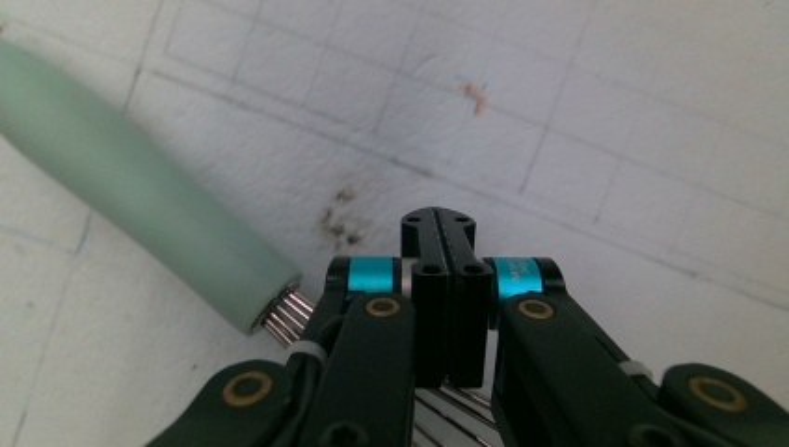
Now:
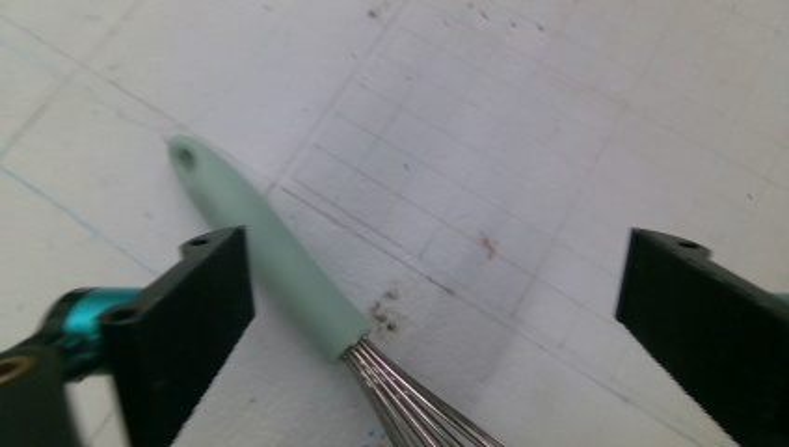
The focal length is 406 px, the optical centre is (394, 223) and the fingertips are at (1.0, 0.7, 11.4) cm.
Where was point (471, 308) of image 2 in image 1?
[461, 190]
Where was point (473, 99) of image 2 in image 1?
out of view
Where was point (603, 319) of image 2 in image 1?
[655, 169]
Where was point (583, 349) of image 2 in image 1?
[628, 217]
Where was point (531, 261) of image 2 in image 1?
[539, 106]
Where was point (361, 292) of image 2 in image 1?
[301, 200]
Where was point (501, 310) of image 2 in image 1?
[504, 185]
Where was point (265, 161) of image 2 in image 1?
[117, 34]
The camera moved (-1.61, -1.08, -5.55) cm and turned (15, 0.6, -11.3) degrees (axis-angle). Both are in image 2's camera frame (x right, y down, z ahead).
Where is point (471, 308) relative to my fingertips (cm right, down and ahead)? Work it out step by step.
Same point in image 1: (461, 190)
Lens distortion: small
With the camera's turn undone = (461, 190) rotated by (-15, -0.6, 11.3) degrees = (452, 310)
Disparity in x = 452 − 471 = -19 px
Pixels from centre = 452 − 394 = 58 px
Depth = (focal length × move right − pixels from centre × move ahead) / disparity = (406 × (-1.61) − 58 × (-5.55)) / (-19) = (-653.66 − (-321.9)) / (-19) = -331.76 / (-19) = 17.5 cm
Right of the camera = (x − centre x) × depth / focal length = (471 − 394) × 17.5 / 406 = 3.3 cm
Down from the camera = (y − centre y) × depth / focal length = (308 − 223) × 17.5 / 406 = 3.7 cm
From the fingertips = (right, down, depth) − fingertips = (3.3, 3.7, 17.5) − (1.0, 0.7, 11.4) = (2.3, 3.0, 6.1) cm
Between the fingers? no
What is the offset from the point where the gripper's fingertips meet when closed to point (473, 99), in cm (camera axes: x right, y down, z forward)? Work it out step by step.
Same point in image 1: out of view, so can't triangulate
Estimated depth ≈ 19.7 cm
Right of the camera = (x − centre x) × depth / focal length = (473 − 394) × 19.7 / 406 = 3.8 cm
Down from the camera = (y − centre y) × depth / focal length = (99 − 223) × 19.7 / 406 = -6.0 cm
From the fingertips = (right, down, depth) − fingertips = (3.8, -6.0, 19.7) − (1.0, 0.7, 11.4) = (2.8, -6.7, 8.3) cm
Between the fingers? no
